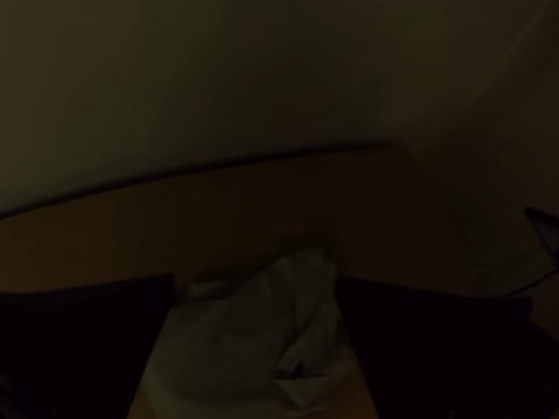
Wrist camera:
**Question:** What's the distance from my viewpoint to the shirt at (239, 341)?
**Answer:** I'd estimate 30.4 cm.

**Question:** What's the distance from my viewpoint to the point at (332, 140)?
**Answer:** I'd estimate 61.2 cm.

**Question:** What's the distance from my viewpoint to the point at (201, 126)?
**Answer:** I'd estimate 38.6 cm.

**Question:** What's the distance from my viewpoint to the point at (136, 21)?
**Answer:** I'd estimate 19.3 cm.

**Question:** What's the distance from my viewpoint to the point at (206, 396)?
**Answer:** I'd estimate 25.2 cm.

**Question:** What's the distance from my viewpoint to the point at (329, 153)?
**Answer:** I'd estimate 60.3 cm.

